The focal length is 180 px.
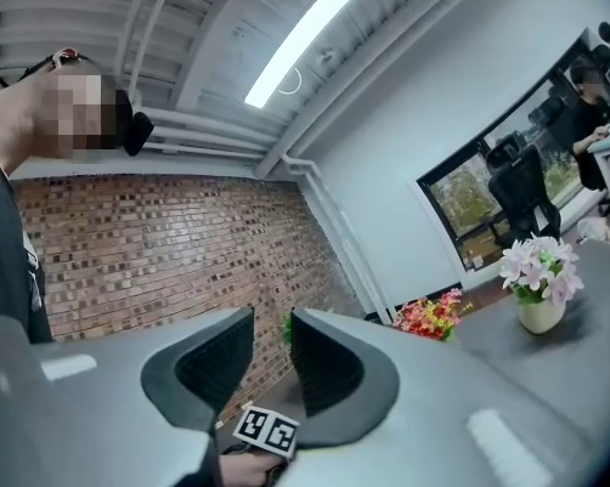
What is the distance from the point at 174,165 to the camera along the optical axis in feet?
4.615

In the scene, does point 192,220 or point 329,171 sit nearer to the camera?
point 192,220

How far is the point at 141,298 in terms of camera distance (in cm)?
88.3

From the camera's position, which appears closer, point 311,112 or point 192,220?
point 192,220

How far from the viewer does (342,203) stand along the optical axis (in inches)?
96.60

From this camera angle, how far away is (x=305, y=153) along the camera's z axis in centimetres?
260.6

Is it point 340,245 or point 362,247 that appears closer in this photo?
point 362,247

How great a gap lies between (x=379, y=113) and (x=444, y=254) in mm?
1834

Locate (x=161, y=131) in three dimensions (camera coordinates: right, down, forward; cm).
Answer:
(-112.4, -87.6, 101.0)

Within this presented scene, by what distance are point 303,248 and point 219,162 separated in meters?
1.467

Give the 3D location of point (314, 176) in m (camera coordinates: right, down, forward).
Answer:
(0.140, -0.905, 2.403)

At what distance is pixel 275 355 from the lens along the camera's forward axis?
141.3 cm

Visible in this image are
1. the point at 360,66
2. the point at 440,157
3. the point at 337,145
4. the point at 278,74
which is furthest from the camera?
the point at 337,145

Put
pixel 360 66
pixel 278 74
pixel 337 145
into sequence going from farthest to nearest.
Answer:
pixel 337 145 → pixel 360 66 → pixel 278 74

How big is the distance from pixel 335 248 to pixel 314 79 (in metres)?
2.256

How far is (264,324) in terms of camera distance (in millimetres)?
1468

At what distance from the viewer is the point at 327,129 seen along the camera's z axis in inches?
92.01

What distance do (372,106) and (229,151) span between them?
1893 mm

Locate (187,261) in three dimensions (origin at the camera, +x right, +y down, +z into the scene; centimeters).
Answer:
(-87.6, 15.8, 121.4)

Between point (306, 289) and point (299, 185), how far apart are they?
1.654m

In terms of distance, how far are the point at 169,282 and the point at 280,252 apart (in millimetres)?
1135

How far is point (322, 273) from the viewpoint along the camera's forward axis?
7.592 feet

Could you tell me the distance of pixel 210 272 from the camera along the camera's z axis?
131.9cm
